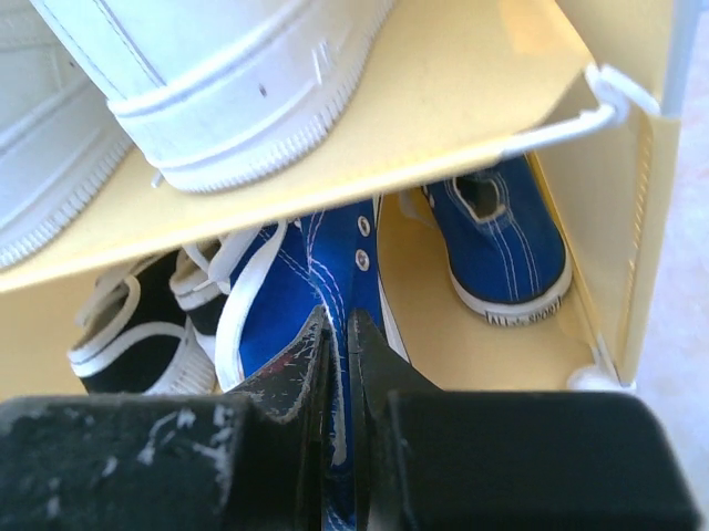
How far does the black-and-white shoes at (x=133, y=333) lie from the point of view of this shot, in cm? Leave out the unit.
26.8

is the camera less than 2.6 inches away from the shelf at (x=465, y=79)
no

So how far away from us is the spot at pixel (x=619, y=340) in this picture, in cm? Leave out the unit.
17.2

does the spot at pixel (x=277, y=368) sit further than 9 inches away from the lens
no

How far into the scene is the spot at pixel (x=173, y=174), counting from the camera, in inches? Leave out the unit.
5.9

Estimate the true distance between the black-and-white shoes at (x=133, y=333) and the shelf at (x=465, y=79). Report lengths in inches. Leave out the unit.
9.4

